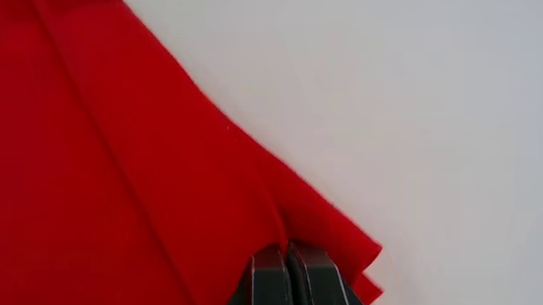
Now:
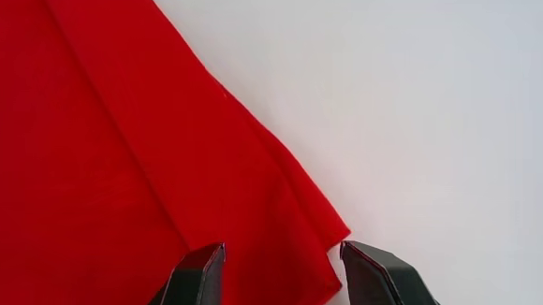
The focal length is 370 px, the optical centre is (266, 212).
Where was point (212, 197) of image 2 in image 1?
[223, 225]
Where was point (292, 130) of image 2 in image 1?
[308, 151]
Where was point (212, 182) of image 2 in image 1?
[222, 209]
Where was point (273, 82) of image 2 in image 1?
[284, 106]
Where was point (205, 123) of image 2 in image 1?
[213, 148]
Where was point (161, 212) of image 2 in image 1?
[166, 246]
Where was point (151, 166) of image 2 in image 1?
[154, 195]
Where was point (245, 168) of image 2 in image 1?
[260, 191]
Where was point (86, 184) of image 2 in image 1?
[83, 220]
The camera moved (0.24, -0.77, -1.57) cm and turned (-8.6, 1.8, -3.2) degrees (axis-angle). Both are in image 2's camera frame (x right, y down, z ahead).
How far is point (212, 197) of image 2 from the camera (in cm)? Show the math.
Same point in image 1: (223, 225)
Lens distortion: small
Without the rotation = (223, 225) rotated by (8.6, -1.8, 3.2) degrees = (212, 166)
Shift in y = 166 - 197 = -31 px
Pixels from centre = 166 - 212 = -46 px
Depth = (focal length * move down - pixels from centre * move ahead) / shift = (370 * (-0.77) - (-46) * (-1.57)) / (-31) = (-284.9 - 72.22) / (-31) = -357.12 / (-31) = 11.5 cm
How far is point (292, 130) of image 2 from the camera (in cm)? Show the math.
Same point in image 1: (308, 151)
Lens distortion: small
Without the rotation = (308, 151) rotated by (8.6, -1.8, 3.2) degrees = (303, 95)
Shift in y = 95 - 130 = -35 px
Pixels from centre = 95 - 212 = -117 px
Depth = (focal length * move down - pixels from centre * move ahead) / shift = (370 * (-0.77) - (-117) * (-1.57)) / (-35) = (-284.9 - 183.69) / (-35) = -468.59 / (-35) = 13.4 cm
